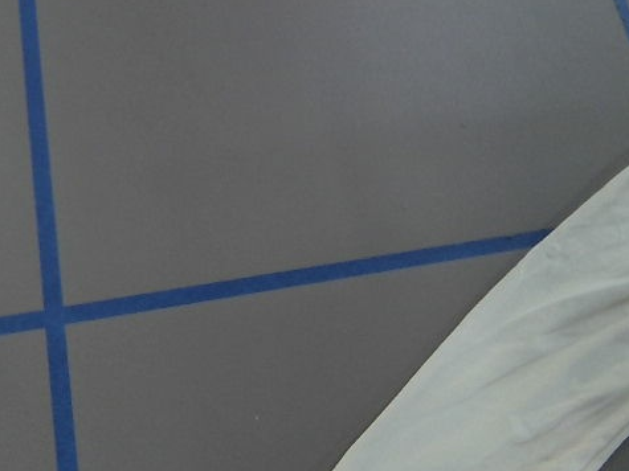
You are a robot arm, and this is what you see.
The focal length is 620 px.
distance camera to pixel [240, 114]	37.5 cm
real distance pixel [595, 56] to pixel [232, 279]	29.3 cm
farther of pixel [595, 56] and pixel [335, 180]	Pixel [595, 56]
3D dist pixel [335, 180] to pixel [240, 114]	7.1 cm
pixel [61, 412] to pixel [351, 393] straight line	15.4 cm
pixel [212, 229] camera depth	35.3 cm
